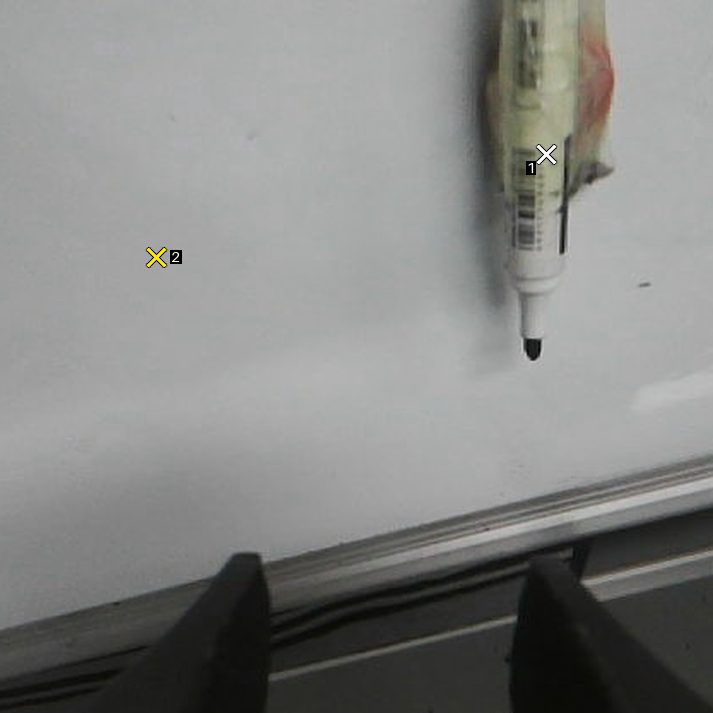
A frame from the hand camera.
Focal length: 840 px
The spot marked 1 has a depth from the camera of 19.2 centimeters.
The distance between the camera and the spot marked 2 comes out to 20.7 centimeters.
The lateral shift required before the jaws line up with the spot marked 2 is 5.6 centimeters left.
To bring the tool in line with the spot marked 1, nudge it right.
